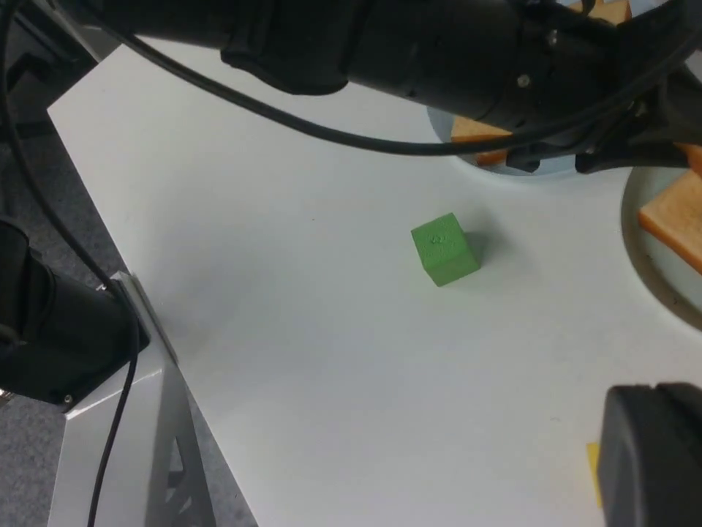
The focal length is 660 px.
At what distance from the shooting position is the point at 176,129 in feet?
2.279

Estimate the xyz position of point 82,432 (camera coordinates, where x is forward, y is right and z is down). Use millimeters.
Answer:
(590, -232, 147)

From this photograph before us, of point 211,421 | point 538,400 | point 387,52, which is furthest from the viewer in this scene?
point 211,421

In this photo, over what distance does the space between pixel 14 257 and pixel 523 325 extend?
0.372 m

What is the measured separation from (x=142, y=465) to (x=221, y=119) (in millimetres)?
334

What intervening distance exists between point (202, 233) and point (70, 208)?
1327 millimetres

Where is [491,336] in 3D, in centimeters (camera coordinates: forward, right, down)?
(46.7, 10.0, 5.2)

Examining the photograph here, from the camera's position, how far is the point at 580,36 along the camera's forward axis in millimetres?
324

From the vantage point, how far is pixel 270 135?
63.8cm

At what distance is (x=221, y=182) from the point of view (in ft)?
2.095

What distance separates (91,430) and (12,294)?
15.9 cm

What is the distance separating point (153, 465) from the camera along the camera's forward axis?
575 millimetres

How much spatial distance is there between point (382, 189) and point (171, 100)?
0.288 metres

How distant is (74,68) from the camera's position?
1.972 metres

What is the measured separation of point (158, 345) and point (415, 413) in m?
0.248

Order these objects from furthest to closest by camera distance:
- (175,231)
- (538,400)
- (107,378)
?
(175,231) → (107,378) → (538,400)

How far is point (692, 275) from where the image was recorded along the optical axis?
1.391 feet

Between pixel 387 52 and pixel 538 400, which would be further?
pixel 538 400

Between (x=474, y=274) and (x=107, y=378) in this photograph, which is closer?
(x=474, y=274)

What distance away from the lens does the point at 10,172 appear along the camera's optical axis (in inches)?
77.65

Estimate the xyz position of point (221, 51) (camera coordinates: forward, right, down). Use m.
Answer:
(0.298, -0.056, -0.093)

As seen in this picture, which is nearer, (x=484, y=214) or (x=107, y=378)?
(x=484, y=214)

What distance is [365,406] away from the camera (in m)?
0.485
